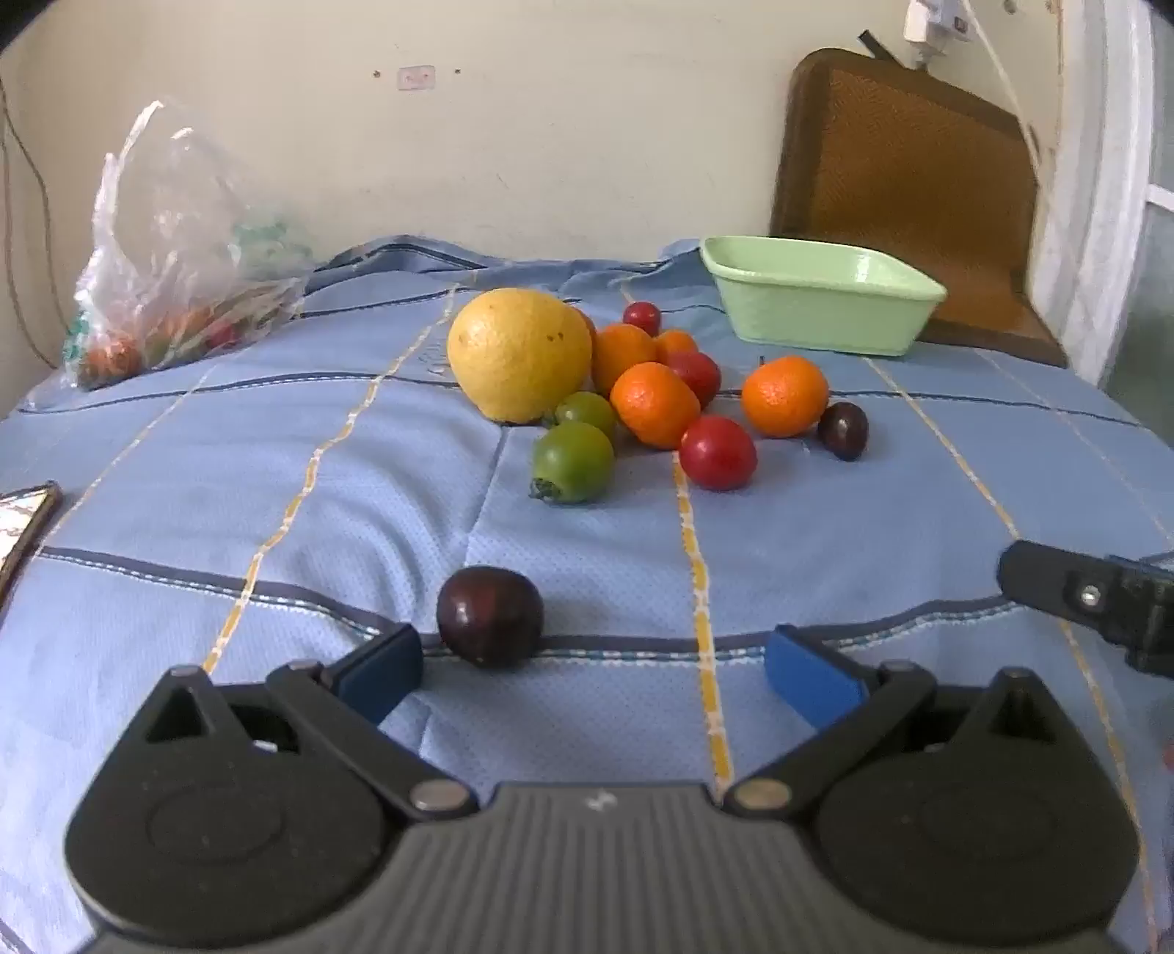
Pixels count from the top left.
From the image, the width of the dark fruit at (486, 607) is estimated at three centimetres.
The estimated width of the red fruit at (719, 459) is three centimetres.
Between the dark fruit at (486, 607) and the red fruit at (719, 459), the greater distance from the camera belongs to the red fruit.
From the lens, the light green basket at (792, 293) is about thirty-one centimetres away.
